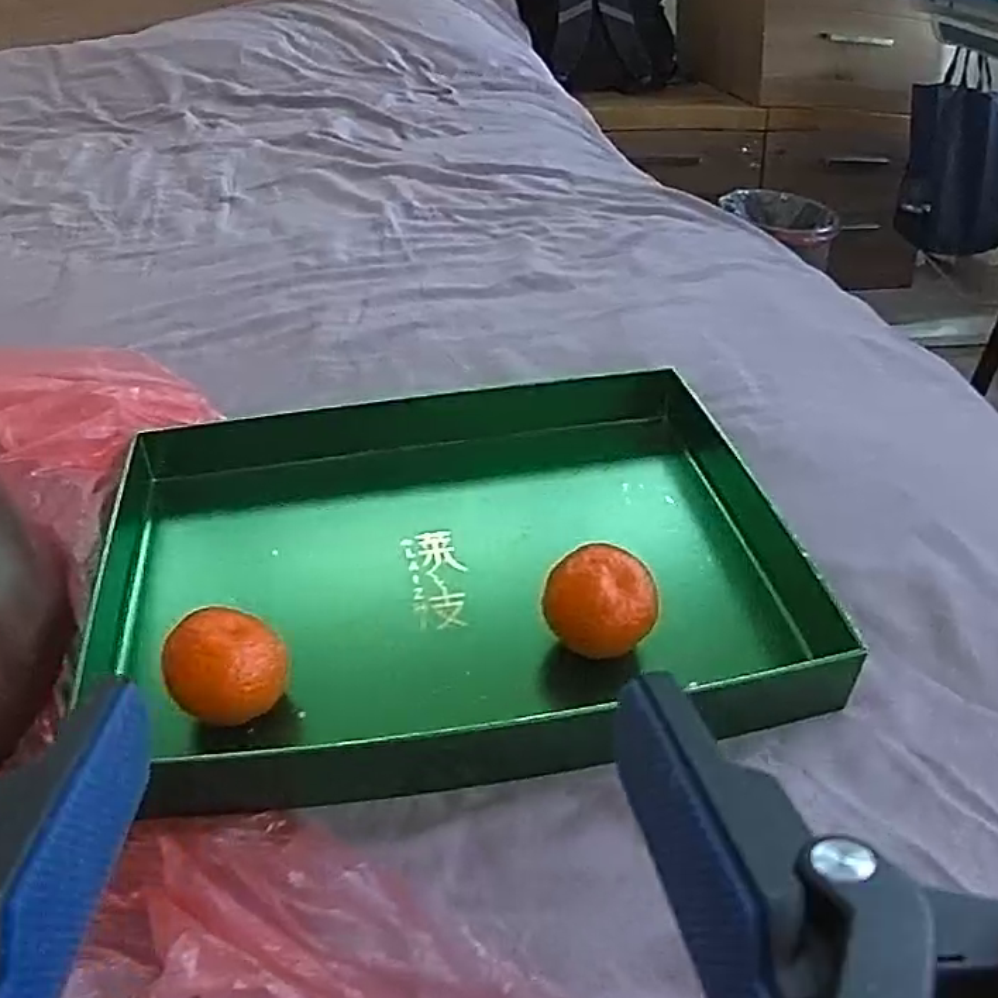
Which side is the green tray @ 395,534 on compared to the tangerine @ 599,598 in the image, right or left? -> left
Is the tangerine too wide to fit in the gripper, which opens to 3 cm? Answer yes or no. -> yes
